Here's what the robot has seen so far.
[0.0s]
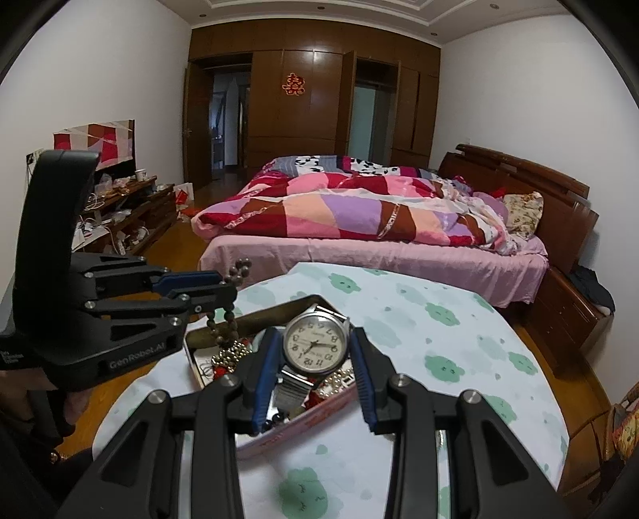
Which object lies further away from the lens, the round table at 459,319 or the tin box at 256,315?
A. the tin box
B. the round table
B
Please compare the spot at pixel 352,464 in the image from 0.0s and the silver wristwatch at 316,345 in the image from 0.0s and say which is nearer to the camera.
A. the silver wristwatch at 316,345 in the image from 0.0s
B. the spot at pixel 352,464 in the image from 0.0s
A
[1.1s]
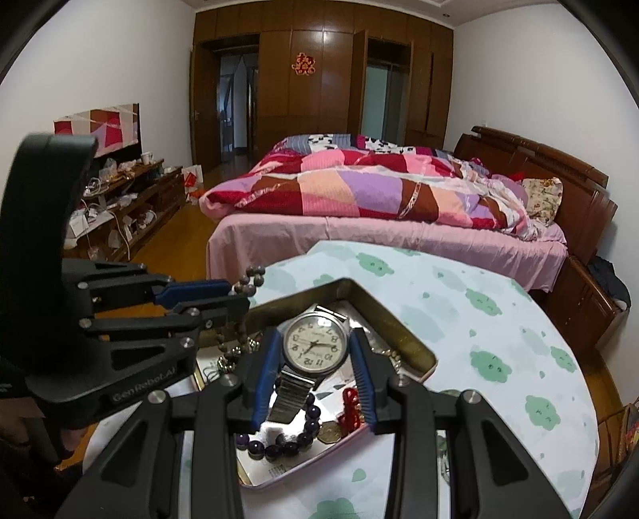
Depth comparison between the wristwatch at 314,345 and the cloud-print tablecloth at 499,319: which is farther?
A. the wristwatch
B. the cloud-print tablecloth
B
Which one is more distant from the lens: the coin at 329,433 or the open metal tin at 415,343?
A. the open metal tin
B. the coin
A
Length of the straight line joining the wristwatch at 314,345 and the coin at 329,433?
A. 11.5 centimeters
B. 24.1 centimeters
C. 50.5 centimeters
A
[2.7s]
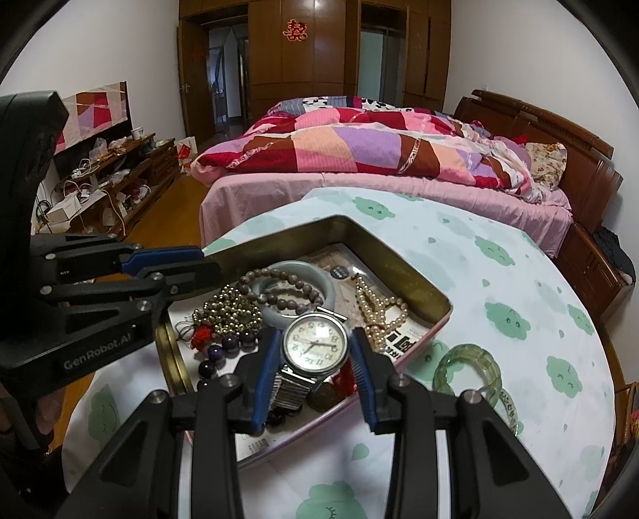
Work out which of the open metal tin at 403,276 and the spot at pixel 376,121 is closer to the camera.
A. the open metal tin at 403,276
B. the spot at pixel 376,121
A
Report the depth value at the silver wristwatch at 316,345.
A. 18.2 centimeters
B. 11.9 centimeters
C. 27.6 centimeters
B
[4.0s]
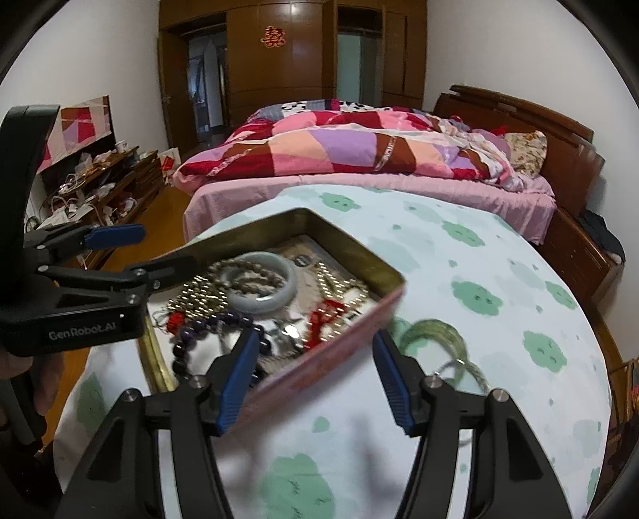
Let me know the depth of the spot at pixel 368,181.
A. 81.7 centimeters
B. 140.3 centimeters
A
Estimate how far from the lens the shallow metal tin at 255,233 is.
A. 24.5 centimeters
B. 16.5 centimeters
A
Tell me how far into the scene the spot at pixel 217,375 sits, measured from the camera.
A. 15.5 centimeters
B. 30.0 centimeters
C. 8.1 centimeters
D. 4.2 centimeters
C
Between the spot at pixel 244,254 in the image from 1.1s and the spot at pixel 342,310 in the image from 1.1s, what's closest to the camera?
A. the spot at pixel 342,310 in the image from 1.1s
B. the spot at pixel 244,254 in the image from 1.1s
A
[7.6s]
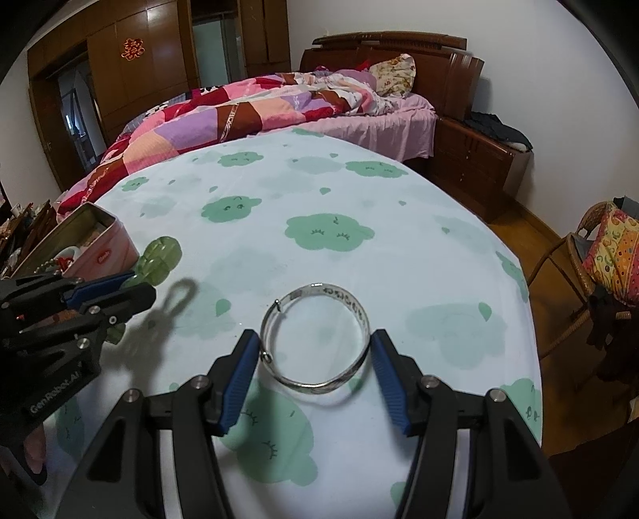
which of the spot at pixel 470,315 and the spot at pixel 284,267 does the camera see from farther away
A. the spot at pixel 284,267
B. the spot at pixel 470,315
A
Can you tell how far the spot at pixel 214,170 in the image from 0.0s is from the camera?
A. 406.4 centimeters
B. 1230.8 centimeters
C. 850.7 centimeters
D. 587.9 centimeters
A
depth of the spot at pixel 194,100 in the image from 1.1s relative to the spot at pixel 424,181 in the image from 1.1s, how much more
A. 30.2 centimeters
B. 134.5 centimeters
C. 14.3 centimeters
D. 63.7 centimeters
B
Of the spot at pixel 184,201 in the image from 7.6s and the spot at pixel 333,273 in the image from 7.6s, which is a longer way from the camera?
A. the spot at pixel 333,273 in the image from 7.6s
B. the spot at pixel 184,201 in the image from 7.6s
B
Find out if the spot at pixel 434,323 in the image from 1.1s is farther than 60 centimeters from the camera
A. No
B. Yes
A
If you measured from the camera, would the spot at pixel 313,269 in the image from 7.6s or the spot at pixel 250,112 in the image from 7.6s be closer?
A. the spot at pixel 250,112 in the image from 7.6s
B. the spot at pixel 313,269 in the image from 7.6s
B
